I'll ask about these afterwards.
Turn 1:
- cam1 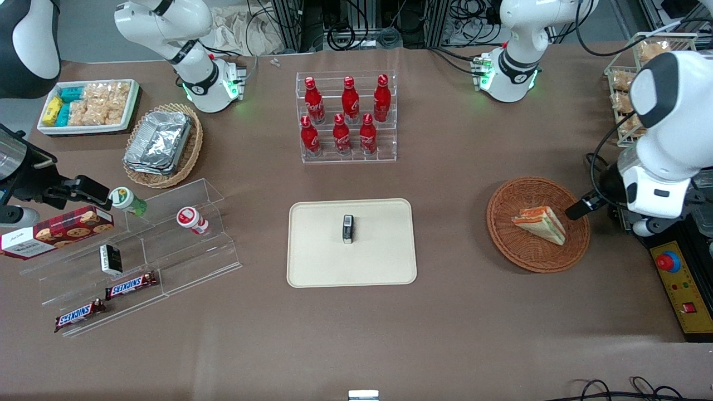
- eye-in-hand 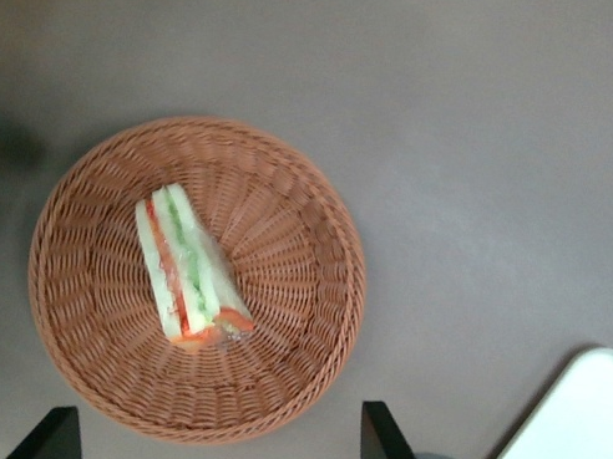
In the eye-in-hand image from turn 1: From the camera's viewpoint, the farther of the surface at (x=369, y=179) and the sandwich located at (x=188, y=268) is the surface at (x=369, y=179).
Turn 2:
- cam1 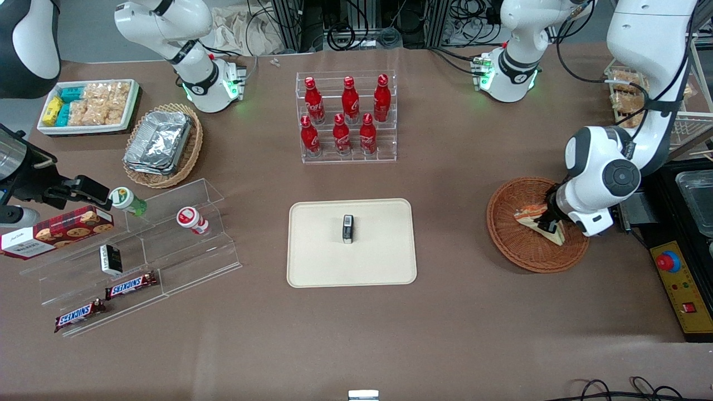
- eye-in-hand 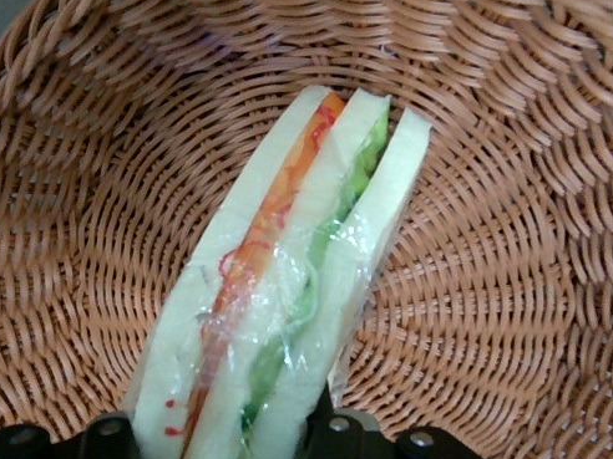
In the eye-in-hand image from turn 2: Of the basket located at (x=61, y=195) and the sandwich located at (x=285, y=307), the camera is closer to the sandwich.
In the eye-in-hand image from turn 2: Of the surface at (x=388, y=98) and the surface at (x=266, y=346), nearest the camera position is the surface at (x=266, y=346).
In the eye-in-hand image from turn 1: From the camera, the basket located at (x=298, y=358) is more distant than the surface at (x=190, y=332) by 5 inches.
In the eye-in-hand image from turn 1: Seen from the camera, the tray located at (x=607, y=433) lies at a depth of 20 inches.
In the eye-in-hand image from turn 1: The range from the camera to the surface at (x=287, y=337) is 19 inches.
